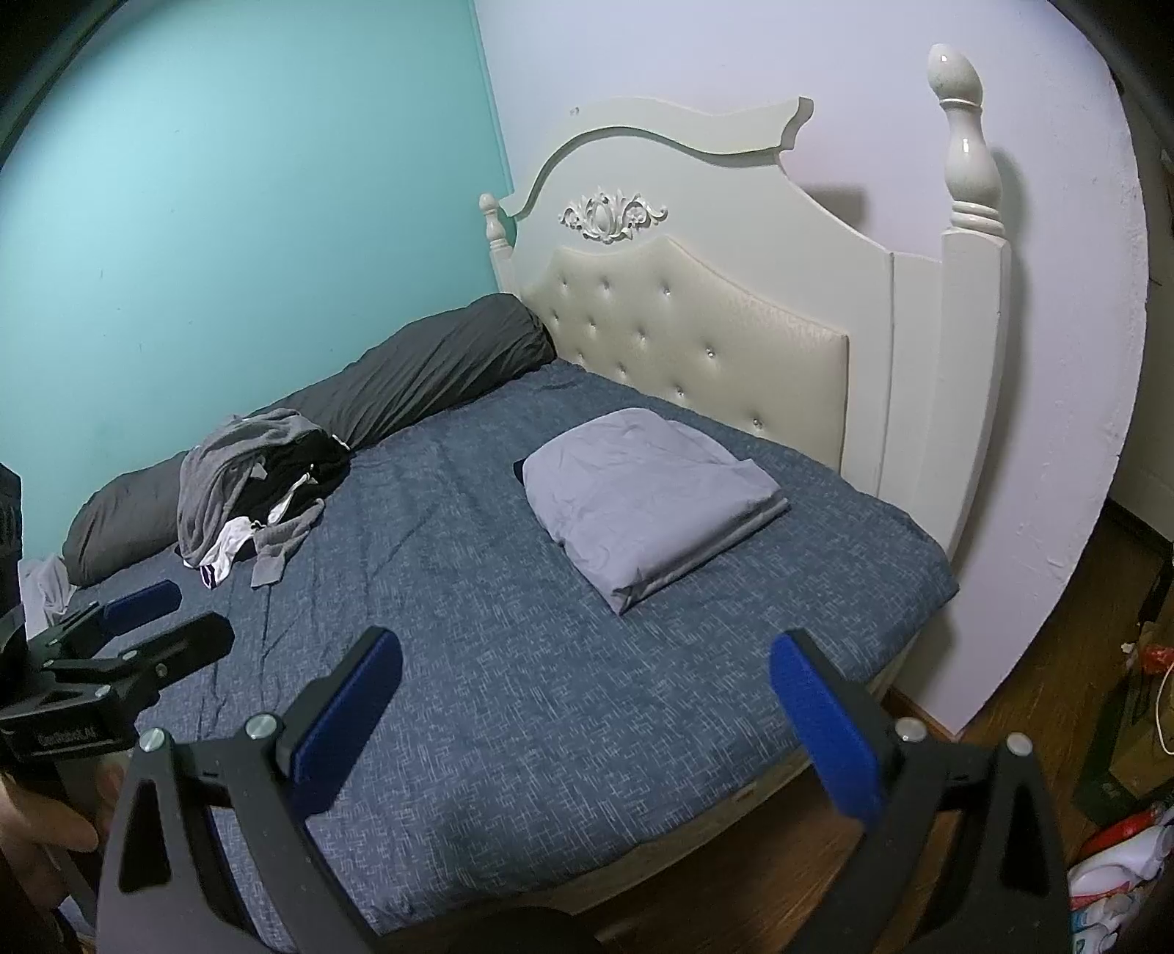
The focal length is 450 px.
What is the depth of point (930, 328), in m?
0.38
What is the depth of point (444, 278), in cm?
135.3
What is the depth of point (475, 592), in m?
0.59
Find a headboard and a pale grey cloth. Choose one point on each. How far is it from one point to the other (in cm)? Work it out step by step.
Headboard: at (670, 260), depth ≈ 68.4 cm
Pale grey cloth: at (642, 498), depth ≈ 57.3 cm
Gap across the image ≈ 41.3 cm
Depth gap = 68.4 - 57.3 = 11.1 cm
Distance = sqrt(gap across the image^2 + depth gap^2) = sqrt(41.3^2 + 11.1^2) = 42.8 cm
